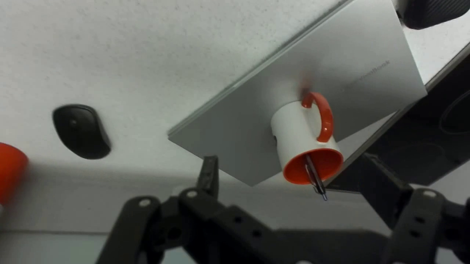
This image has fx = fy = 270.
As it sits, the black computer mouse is 1.8 centimetres tall.
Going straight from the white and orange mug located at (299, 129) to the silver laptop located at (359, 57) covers 12.7 centimetres.
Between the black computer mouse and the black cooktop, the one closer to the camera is the black computer mouse.
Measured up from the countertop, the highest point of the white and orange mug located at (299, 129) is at 11.6 centimetres.
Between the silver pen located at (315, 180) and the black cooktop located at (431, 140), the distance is 33.3 centimetres.
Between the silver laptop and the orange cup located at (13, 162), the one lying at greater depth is the orange cup.
